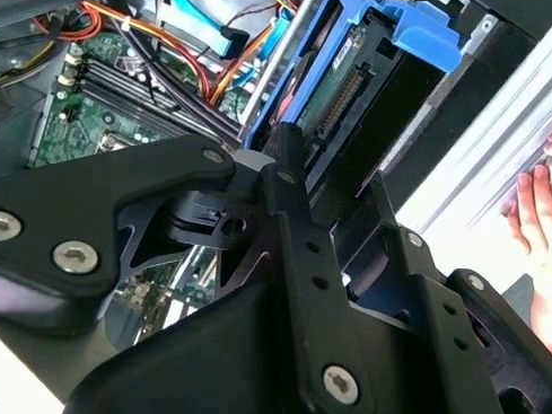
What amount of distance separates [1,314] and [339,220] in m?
0.103

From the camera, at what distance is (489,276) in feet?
1.641

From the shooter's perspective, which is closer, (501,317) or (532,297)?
(501,317)

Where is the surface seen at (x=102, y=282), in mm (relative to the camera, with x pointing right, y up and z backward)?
(-26, -11, -68)

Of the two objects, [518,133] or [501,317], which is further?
[518,133]

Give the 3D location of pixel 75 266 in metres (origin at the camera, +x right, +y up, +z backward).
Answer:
(-0.030, -0.009, -0.068)

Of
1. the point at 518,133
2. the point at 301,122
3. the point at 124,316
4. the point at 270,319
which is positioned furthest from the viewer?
the point at 124,316

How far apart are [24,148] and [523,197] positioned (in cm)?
48.0

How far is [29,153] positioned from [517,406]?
0.466 m

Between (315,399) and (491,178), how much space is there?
434 millimetres

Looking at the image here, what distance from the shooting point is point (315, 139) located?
0.479ft

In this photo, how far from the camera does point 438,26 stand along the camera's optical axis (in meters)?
0.124

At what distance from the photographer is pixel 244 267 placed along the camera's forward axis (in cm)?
10.4

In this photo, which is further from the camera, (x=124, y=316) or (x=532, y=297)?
(x=532, y=297)

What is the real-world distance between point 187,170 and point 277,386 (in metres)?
0.052

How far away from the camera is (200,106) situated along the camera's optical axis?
328mm

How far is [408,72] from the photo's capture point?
128 millimetres

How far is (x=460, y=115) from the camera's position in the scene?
22.6 cm

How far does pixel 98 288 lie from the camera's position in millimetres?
67

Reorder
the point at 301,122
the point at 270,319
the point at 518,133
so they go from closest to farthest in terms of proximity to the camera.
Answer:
the point at 270,319
the point at 301,122
the point at 518,133

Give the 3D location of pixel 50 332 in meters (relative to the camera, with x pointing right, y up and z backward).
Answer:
(-0.033, -0.019, -0.067)

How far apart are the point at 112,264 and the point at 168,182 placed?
2.8 cm

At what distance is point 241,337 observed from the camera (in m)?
0.074
